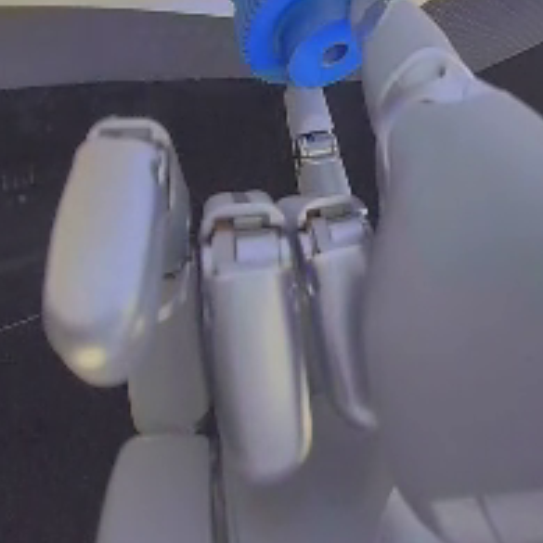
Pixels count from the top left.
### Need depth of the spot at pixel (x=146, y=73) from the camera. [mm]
239 millimetres

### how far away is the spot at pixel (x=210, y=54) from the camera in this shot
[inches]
9.4 inches

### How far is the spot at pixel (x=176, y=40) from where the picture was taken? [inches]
8.2 inches

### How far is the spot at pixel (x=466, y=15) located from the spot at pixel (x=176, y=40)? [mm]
261 millimetres

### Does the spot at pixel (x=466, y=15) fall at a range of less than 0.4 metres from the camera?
yes

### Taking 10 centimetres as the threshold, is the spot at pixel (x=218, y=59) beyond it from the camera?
yes

